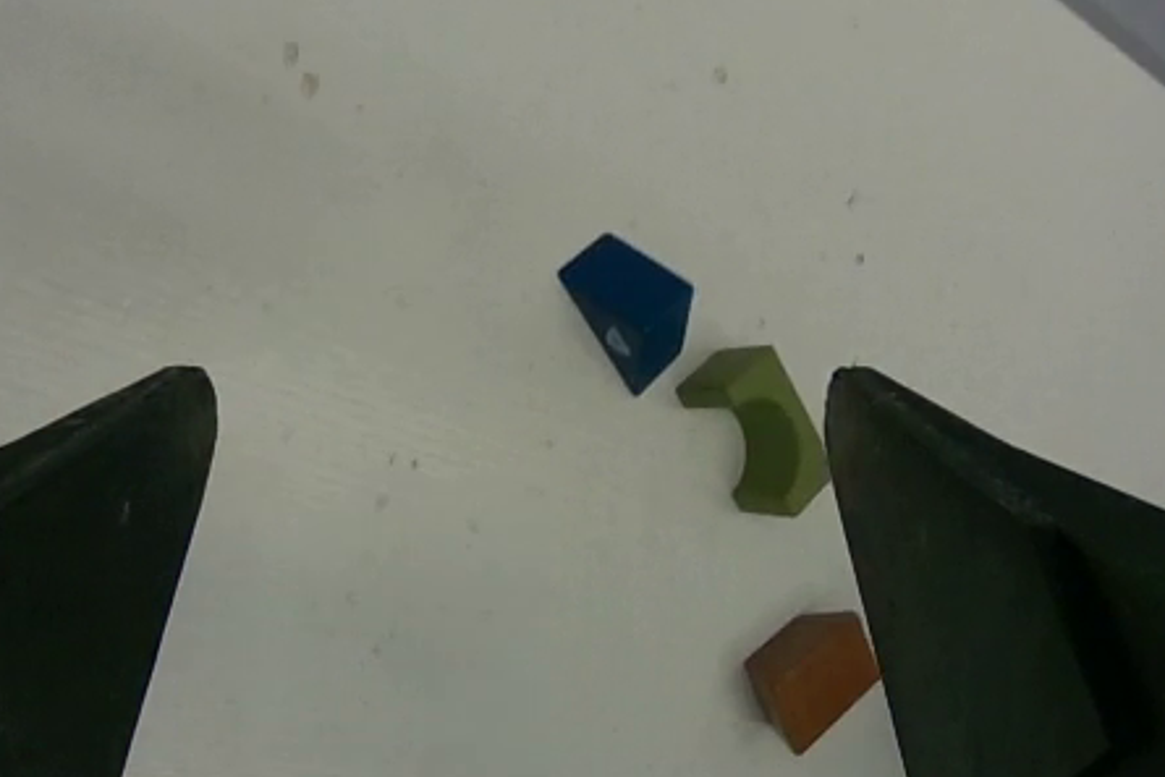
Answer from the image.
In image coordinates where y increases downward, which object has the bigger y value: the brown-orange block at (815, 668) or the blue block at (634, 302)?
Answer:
the brown-orange block
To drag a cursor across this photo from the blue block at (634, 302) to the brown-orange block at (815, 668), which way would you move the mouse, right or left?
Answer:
right
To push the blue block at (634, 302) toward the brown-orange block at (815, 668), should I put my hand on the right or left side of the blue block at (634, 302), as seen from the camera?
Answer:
left
